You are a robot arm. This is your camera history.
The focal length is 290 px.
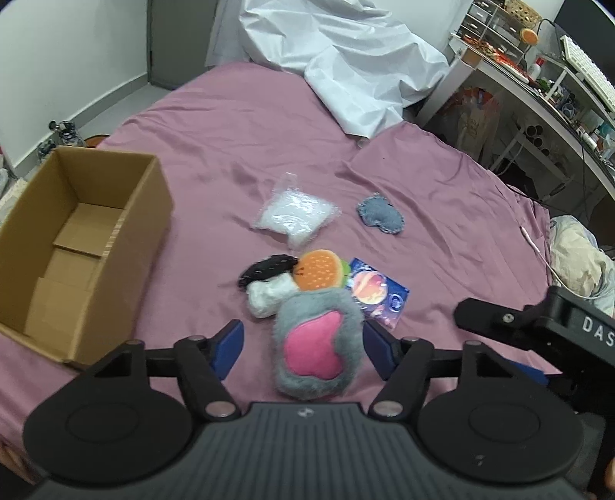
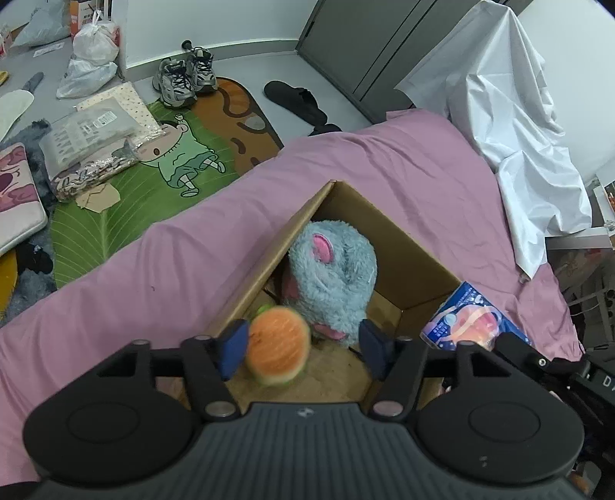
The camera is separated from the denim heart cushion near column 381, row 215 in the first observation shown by 34.2 cm.
